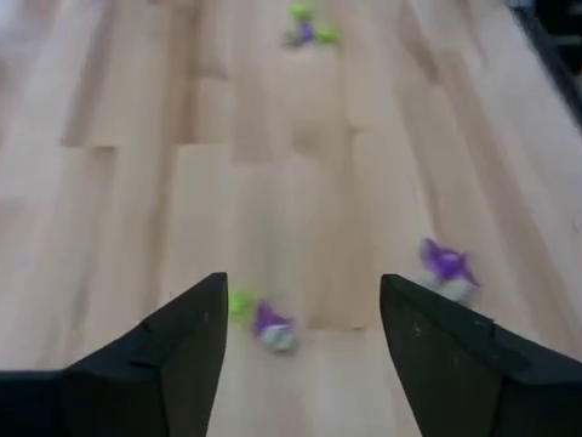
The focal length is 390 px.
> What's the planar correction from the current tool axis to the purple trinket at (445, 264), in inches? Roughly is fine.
Move the gripper 4 in to the right and 2 in down.
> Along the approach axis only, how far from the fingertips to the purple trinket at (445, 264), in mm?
123 mm forward.
